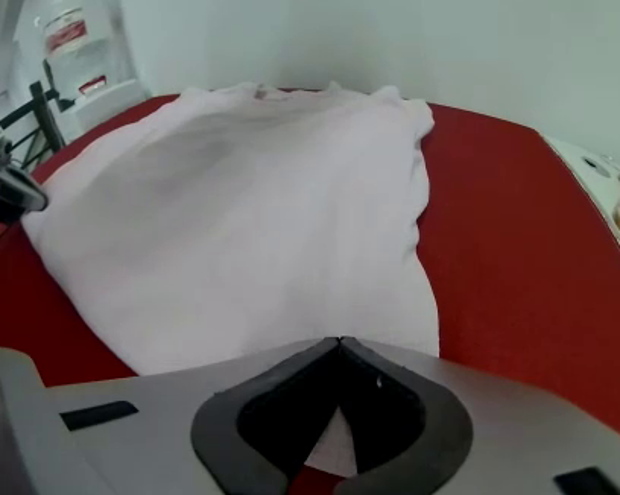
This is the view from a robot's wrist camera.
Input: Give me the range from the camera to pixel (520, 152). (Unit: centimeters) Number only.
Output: 23.9
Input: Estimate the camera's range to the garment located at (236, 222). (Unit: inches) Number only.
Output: 6.5
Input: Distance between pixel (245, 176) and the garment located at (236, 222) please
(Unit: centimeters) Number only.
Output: 5.5
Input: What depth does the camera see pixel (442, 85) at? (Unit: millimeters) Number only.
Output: 359
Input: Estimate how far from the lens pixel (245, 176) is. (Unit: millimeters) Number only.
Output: 196
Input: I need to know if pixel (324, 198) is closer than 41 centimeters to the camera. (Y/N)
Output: Y
